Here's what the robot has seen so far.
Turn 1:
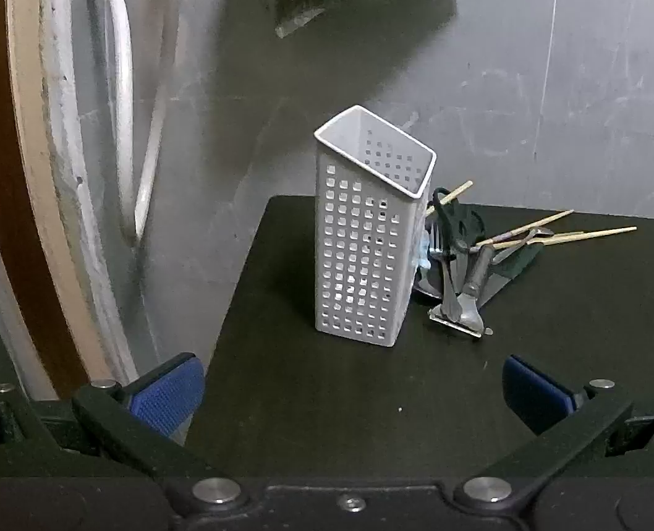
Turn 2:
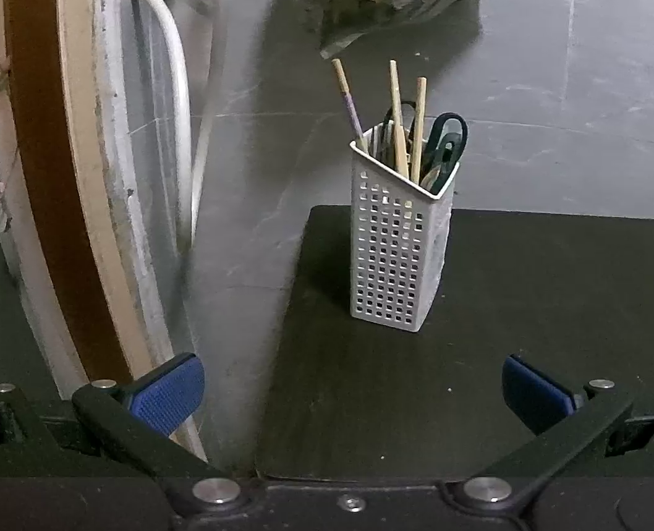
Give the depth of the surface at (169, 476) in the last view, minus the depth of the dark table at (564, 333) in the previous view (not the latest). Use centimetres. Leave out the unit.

-32.8

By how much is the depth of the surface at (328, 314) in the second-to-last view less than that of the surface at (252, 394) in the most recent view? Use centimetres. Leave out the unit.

53.9

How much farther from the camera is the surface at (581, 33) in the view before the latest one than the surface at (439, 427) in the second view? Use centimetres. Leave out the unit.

17.5

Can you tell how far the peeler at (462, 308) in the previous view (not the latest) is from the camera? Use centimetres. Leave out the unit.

40.8

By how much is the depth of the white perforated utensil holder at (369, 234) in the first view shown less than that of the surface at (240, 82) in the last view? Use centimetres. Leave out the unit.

28.7

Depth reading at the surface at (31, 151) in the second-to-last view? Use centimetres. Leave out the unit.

47.6

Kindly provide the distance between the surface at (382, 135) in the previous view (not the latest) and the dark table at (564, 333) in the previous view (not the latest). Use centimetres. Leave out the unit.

25.3

